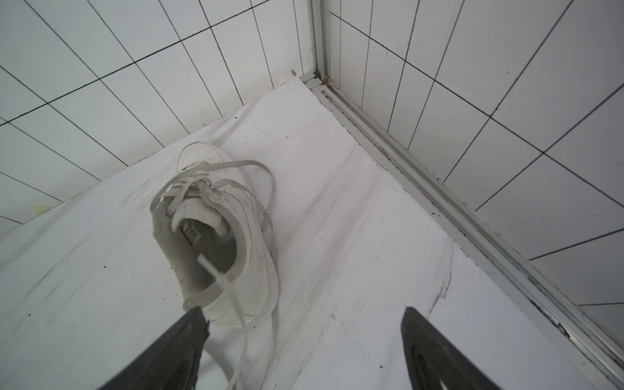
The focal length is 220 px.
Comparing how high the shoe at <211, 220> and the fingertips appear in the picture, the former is higher.
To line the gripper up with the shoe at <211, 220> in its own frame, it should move 0.10 metres to the left and 0.04 metres down.
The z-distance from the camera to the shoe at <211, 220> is 0.23 metres.
